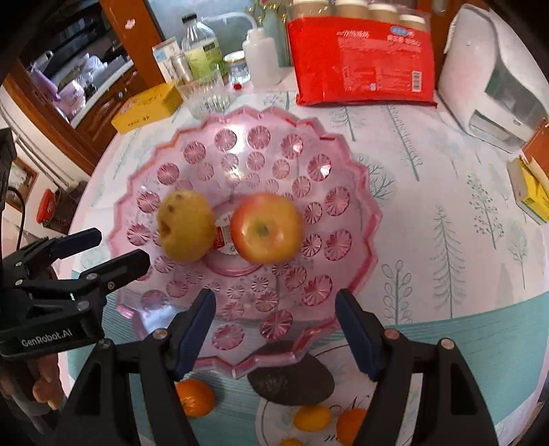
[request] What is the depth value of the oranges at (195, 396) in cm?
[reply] 14.9
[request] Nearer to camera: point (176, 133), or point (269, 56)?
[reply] point (176, 133)
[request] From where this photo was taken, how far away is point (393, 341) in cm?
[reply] 6.3
